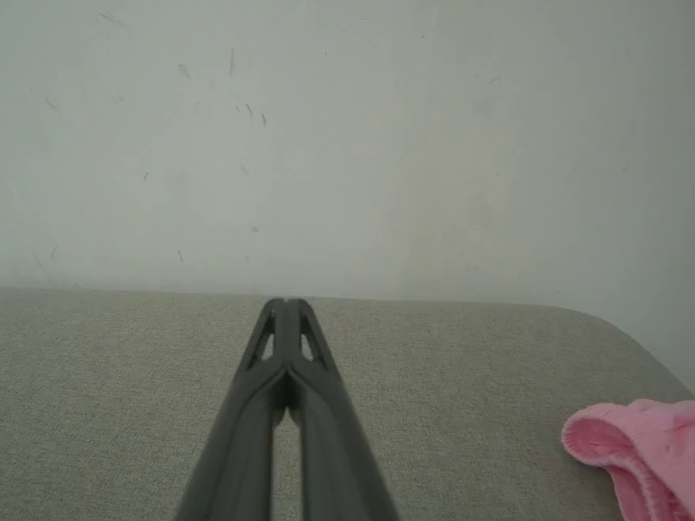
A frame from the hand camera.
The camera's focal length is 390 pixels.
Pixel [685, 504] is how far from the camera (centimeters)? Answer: I'd estimate 21 centimeters.
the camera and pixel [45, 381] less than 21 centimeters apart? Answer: no
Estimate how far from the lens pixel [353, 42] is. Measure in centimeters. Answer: Pixel [353, 42] sits about 41 centimeters away.
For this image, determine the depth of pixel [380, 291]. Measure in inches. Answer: 22 inches or so.
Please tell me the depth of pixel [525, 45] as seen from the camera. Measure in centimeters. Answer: About 42 centimeters.
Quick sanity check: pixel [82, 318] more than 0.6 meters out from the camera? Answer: no
